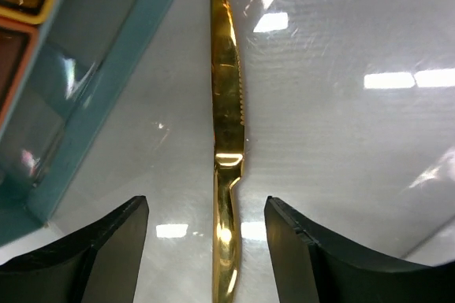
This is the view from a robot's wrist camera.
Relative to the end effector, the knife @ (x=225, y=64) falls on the right.
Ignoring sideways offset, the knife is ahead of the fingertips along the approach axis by 0.080 m.
